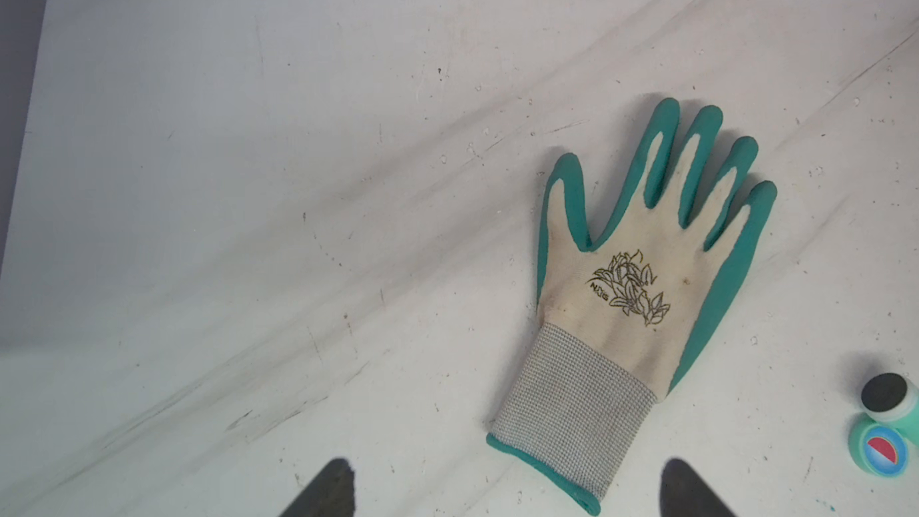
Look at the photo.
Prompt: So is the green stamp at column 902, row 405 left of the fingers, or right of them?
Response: right

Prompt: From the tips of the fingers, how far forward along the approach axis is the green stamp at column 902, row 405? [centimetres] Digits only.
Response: 10.3

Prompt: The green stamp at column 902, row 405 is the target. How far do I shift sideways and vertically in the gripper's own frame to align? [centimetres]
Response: 19.8 to the right, 8.8 down

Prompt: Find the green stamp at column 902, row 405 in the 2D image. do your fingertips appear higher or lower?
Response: lower

